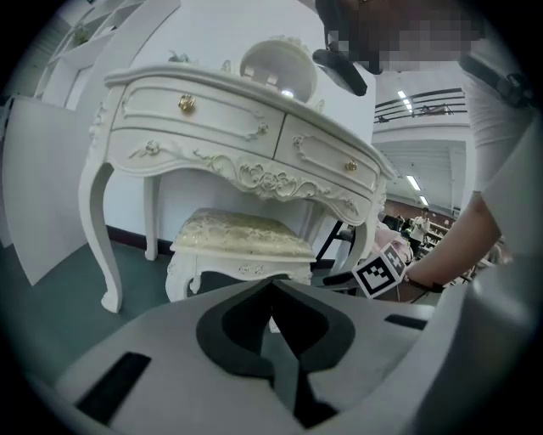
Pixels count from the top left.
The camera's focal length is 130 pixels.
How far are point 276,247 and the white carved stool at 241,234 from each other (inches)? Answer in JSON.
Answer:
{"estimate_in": 3}
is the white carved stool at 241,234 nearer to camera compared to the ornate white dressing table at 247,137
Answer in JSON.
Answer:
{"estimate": false}
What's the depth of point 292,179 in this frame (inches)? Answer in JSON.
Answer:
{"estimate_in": 11}
